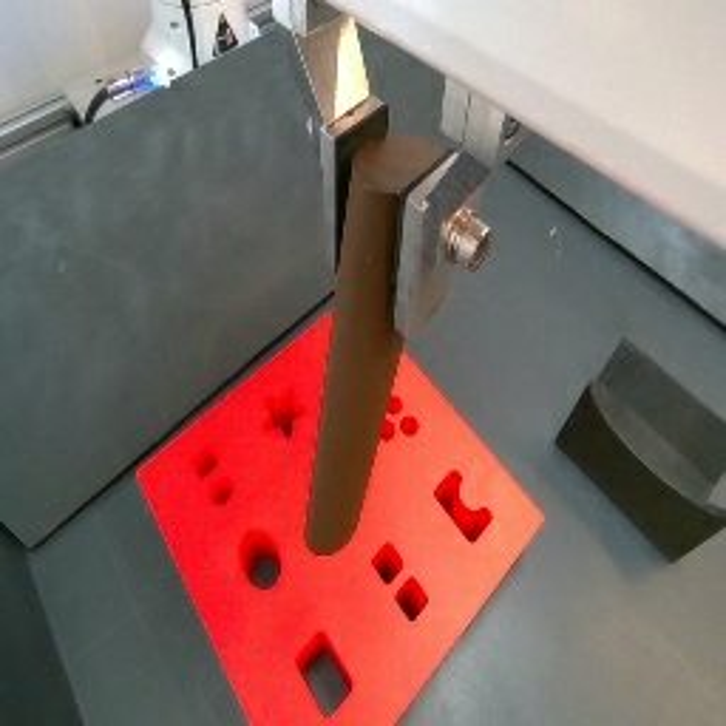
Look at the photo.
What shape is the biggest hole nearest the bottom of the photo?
It is rectangular.
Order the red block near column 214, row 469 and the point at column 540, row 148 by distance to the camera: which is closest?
The red block near column 214, row 469
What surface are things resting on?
They are resting on a flat, dark grey surface.
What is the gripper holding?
It is holding a long brown cylinder.
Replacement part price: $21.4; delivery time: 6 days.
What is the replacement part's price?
$21.4
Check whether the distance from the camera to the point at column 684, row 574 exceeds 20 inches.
No
